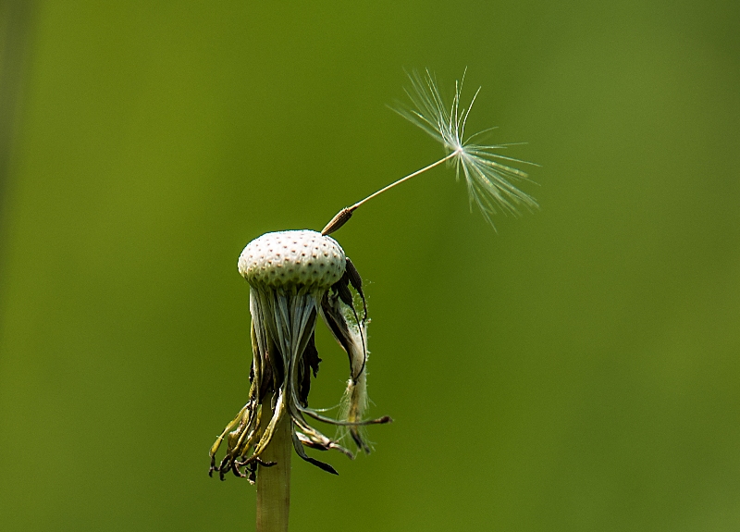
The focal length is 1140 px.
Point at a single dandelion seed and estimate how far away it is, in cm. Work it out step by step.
Position in the image: (460, 154)
Opposite edges: (393, 109), (537, 205)
Span in the image = sqrt((537 - 393)**2 + (205 - 109)**2) = 173 px
Real span ~ 1.4 cm
Distance from the camera = focal length * real span / span in the image = 1140 * 1.4 / 173 = 9.2 cm
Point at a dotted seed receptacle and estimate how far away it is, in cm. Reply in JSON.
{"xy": [292, 259], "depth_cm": 7.0}
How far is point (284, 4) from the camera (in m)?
0.127
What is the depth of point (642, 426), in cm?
12.4
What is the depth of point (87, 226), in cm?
12.2
